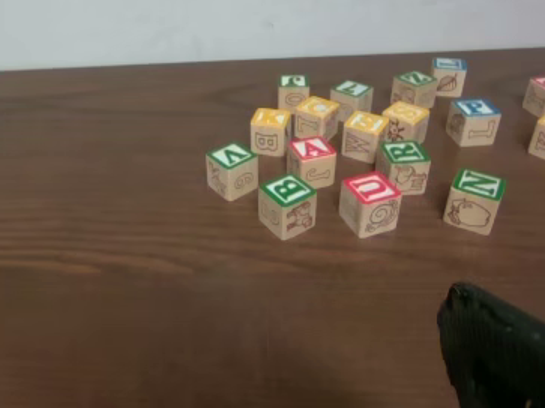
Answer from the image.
Would the block at pixel (371, 197) be on the right or left hand side of a person facing the camera head-on? Format: JSON Answer: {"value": "left"}
Which edge should a side-to-side scan start from, right or left, if the block at pixel (371, 197) is meant to come after the wooden cube at pixel (289, 197)? Format: JSON Answer: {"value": "left"}
